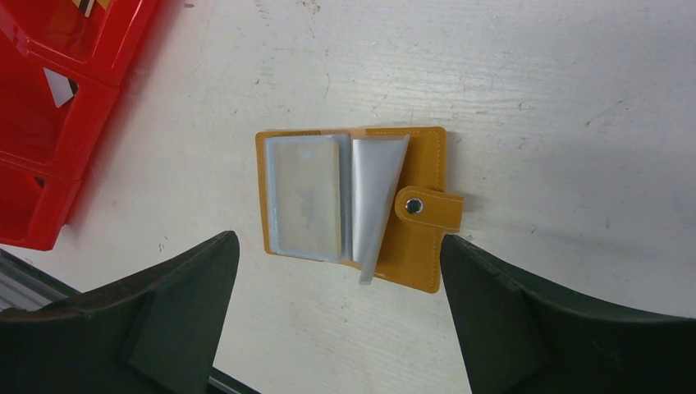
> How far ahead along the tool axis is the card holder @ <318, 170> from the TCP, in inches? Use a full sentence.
The axial distance from the jaws to the card holder @ <318, 170> is 4.0 inches.
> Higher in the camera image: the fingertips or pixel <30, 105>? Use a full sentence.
In the camera image, pixel <30, 105> appears higher than the fingertips.
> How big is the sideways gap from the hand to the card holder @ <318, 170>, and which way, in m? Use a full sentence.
Measured left/right from the fingertips, the card holder @ <318, 170> sits 0.017 metres left.
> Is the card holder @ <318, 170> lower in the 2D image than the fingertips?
No.
